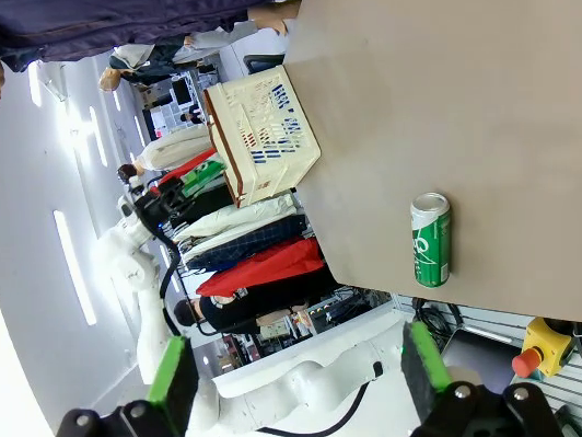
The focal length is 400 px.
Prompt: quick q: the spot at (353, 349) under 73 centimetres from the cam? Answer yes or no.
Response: no

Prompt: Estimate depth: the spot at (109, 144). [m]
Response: 5.665 metres

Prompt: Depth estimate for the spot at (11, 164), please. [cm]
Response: 257.2 centimetres

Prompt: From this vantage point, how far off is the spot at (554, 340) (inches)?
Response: 18.7 inches

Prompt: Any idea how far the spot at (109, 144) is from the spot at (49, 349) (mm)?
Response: 4141 millimetres

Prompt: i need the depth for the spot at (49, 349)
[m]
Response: 2.278 metres

